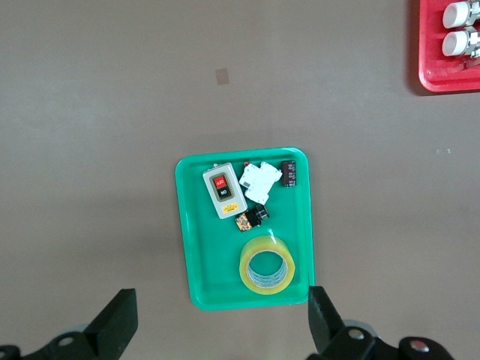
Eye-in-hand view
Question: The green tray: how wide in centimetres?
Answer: 26.7 cm.

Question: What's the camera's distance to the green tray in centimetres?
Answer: 62.4 cm.

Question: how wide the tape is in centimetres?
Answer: 10.8 cm.

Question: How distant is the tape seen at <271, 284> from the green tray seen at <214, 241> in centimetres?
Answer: 14.8 cm.

